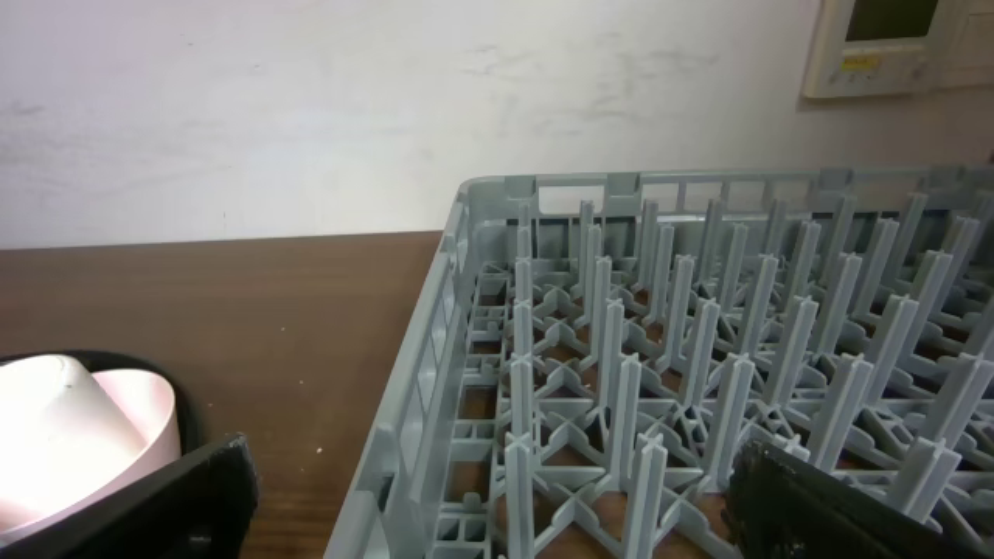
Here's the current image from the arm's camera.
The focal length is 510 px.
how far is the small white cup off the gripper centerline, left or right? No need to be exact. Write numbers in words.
left: two hundred seventeen millimetres
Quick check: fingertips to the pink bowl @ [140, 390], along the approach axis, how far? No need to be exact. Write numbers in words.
one hundred eighty-four millimetres
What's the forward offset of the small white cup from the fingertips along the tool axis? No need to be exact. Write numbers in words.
one hundred twenty-five millimetres
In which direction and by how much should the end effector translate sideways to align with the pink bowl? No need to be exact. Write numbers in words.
left: two hundred twenty-three millimetres
